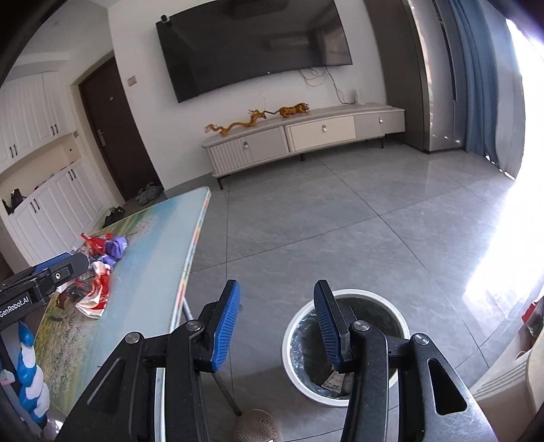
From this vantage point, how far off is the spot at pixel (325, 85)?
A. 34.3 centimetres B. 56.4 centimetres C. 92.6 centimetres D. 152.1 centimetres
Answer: D.
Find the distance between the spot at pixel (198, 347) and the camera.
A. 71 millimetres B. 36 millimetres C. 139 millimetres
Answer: A.
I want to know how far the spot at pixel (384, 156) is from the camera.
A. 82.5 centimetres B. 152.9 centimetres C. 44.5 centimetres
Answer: B.
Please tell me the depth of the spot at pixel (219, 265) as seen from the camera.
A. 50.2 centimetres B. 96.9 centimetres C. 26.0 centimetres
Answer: B.
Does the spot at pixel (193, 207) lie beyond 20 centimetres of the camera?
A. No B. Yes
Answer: B.
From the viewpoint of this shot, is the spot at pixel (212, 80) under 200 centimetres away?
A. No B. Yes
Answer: B.
